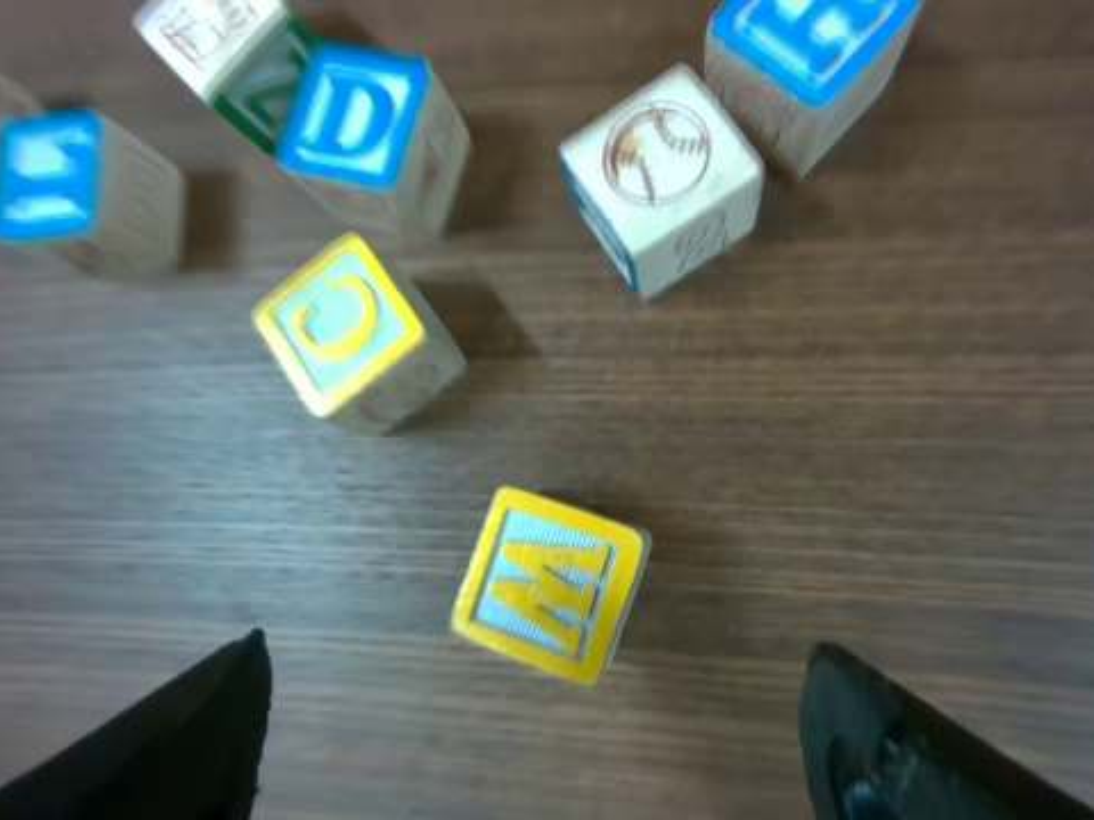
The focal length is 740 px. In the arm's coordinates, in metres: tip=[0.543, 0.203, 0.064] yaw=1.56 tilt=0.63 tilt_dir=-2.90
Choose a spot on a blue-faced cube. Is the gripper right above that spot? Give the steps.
Blue-faced cube: pixel (377, 140)
Going straight down, the gripper lands at: (574, 641)
Error right in the picture ≈ -0.041 m
Error up in the picture ≈ 0.102 m
Picture right, in the arm's axes = (cos(yaw), sin(yaw)) = (cos(1.56), sin(1.56)) = (0.011, 1.000)
Picture up, in the arm's axes = (-sin(yaw), cos(yaw)) = (-1.000, 0.011)
Move = error right * picture right + error up * picture up = -0.041 * (0.011, 1.000) + 0.102 * (-1.000, 0.011) = (-0.102, -0.040) m
New position = tip + move = (0.543, 0.203) + (-0.102, -0.040) = (0.441, 0.163) m
Distance to move = sqrt((-0.102)^2 + (-0.040)^2) = 0.110 m
Lined up (within 0.02 m)? 0.110 >= 0.02, so no
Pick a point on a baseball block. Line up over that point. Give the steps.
Baseball block: pixel (662, 162)
Going straight down, the gripper lands at: (574, 641)
Error right in the picture ≈ 0.018 m
Error up in the picture ≈ 0.091 m
Picture right, in the arm's axes = (cos(yaw), sin(yaw)) = (cos(1.56), sin(1.56)) = (0.011, 1.000)
Picture up, in the arm's axes = (-sin(yaw), cos(yaw)) = (-1.000, 0.011)
Move = error right * picture right + error up * picture up = 0.018 * (0.011, 1.000) + 0.091 * (-1.000, 0.011) = (-0.091, 0.019) m
New position = tip + move = (0.543, 0.203) + (-0.091, 0.019) = (0.452, 0.222) m
Distance to move = sqrt((-0.091)^2 + 0.019^2) = 0.093 m
Lined up before the move (within 0.02 m)? 0.093 >= 0.02, so no
